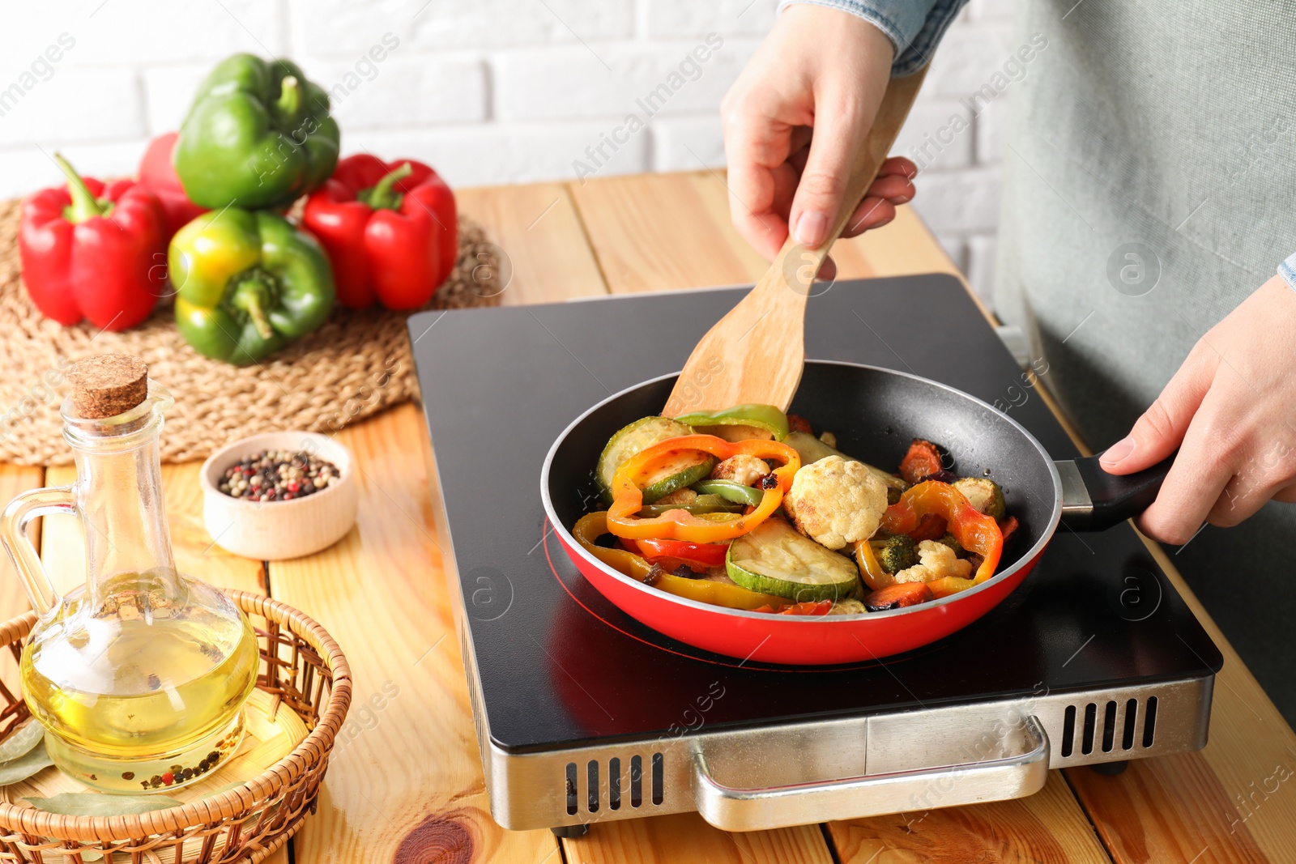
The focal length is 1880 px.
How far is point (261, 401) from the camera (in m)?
1.013
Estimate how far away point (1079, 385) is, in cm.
107.5
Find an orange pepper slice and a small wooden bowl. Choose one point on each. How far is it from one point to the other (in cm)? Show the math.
Orange pepper slice: pixel (684, 518), depth ≈ 78.6 cm
Small wooden bowl: pixel (279, 516), depth ≈ 89.1 cm
Gap in the image plane ≈ 19.0 cm
Depth gap = 89.1 - 78.6 = 10.5 cm
Straight-line distance = √(gap in the image plane² + depth gap²) = √(19.0² + 10.5²) = 21.7 cm
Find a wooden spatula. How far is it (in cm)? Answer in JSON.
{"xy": [779, 300], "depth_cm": 89.0}
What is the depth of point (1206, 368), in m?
0.771
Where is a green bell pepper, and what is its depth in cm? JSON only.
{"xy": [246, 284], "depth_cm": 104.1}
